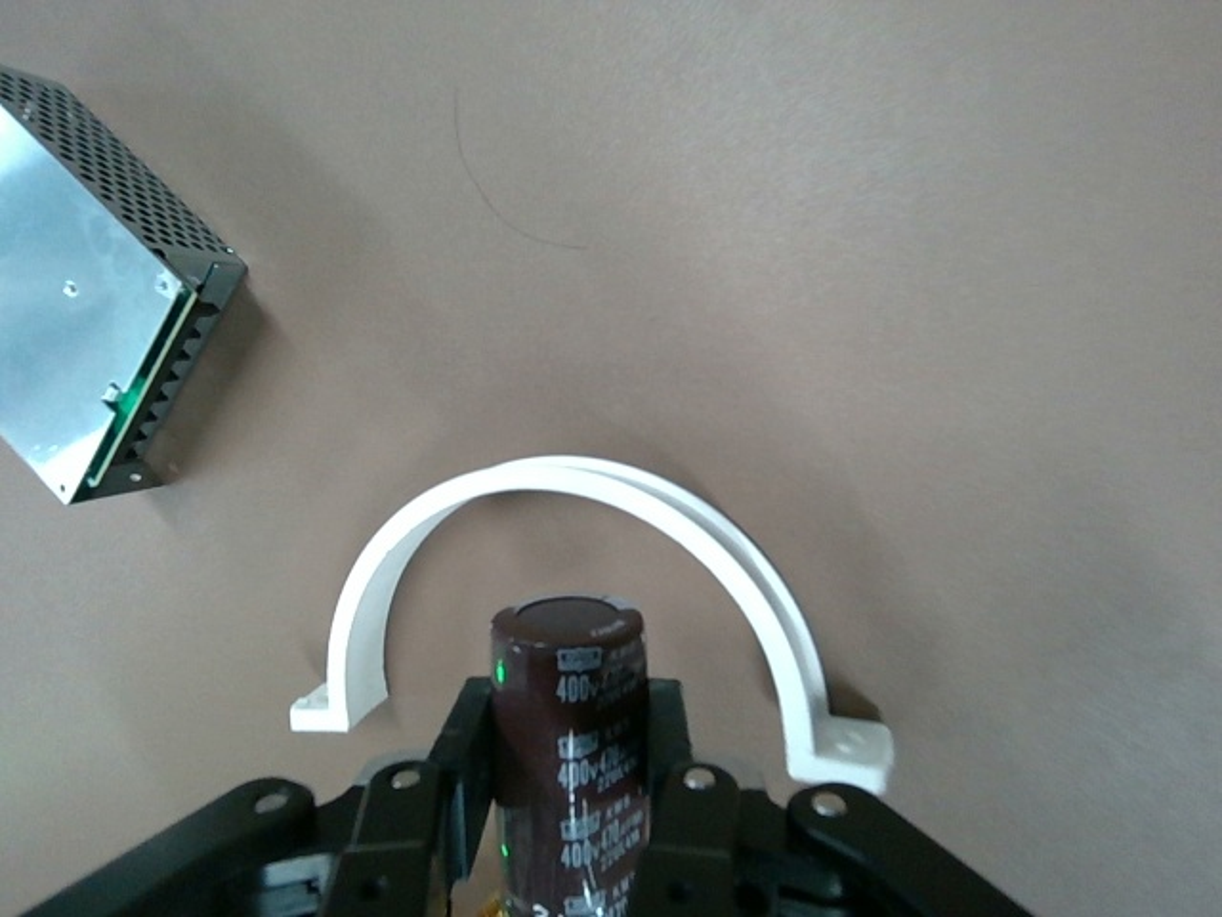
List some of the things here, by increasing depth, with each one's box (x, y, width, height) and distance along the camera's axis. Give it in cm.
white plastic arch: [290, 457, 604, 336], 20.5 cm
silver metal power supply: [0, 67, 246, 437], 23.4 cm

